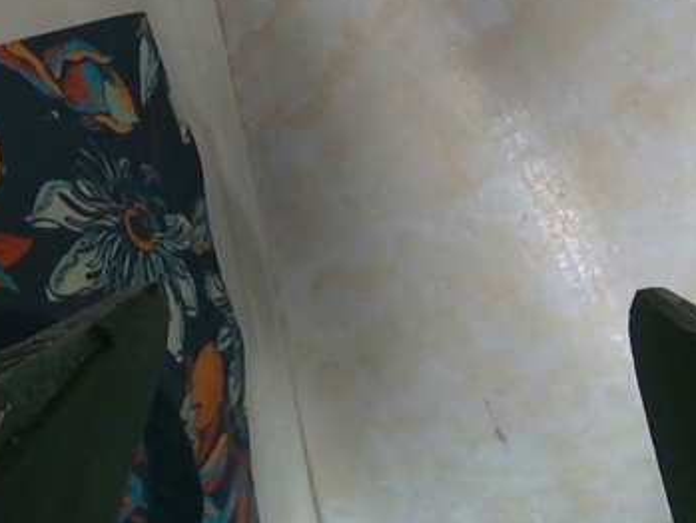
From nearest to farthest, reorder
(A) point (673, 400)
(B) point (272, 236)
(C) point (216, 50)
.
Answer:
(A) point (673, 400) → (C) point (216, 50) → (B) point (272, 236)

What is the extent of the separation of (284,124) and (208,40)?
0.043m

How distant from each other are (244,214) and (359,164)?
0.181ft

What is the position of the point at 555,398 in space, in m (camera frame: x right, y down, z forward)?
(0.084, 0.055, 0.314)

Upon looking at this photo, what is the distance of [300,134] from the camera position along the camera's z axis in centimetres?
30.6

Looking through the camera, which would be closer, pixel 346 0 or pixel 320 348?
pixel 346 0

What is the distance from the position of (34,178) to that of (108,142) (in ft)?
0.118

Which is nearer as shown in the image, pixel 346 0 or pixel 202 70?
pixel 346 0

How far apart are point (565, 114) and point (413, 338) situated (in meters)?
0.113

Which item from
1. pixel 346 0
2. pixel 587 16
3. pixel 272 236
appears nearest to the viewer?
pixel 587 16

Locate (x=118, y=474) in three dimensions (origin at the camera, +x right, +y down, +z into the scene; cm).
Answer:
(-3.6, 3.3, 13.1)

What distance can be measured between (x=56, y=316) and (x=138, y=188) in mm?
58

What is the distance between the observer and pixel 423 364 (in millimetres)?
329

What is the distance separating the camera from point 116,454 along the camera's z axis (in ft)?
0.429

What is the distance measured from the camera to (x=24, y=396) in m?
0.099

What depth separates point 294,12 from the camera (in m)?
0.287

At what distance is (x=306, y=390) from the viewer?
355 mm

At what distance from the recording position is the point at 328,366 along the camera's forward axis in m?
0.346

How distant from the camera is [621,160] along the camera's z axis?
26.7 cm

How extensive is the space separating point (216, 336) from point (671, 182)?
174 millimetres

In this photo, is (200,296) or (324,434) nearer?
(200,296)

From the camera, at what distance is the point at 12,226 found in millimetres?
204

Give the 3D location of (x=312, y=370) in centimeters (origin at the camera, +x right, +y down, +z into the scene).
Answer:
(-1.5, 4.7, 35.0)
